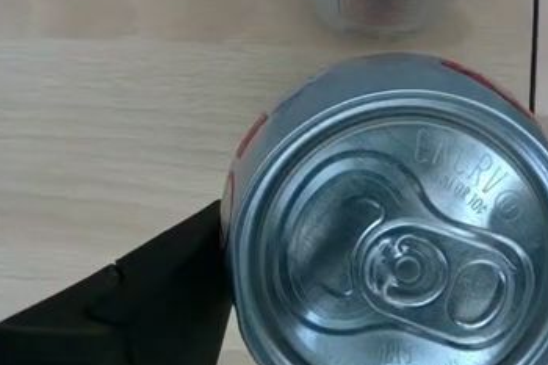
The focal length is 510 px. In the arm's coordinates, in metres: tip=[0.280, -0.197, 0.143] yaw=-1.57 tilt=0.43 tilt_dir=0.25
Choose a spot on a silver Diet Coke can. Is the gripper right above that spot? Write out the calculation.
Silver Diet Coke can: pixel (406, 240)
Going straight down, the gripper lands at: (393, 225)
Error right in the picture ≈ 0.003 m
Error up in the picture ≈ 0.001 m
Picture right, in the arm's axes = (cos(yaw), sin(yaw)) = (cos(-1.57), sin(-1.57)) = (0.001, -1.000)
Picture up, in the arm's axes = (-sin(yaw), cos(yaw)) = (1.000, 0.001)
Move = error right · picture right + error up · picture up = 0.003 · (0.001, -1.000) + 0.001 · (1.000, 0.001) = (0.001, -0.003) m
Goal = tip + move = (0.280, -0.197) + (0.001, -0.003) = (0.281, -0.200) m
Length of the move = √(0.001² + (-0.003)²) = 0.003 m
Lined up (within 0.02 m)? 0.003 < 0.02, so yes
